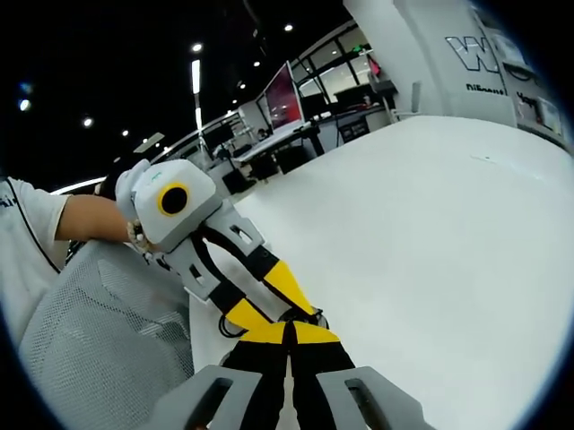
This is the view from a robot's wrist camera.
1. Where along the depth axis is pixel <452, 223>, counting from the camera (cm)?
15.4
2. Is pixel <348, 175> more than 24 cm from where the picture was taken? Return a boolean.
true
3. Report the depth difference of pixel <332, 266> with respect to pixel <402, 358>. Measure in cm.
10.5
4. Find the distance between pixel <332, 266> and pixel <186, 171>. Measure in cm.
16.5
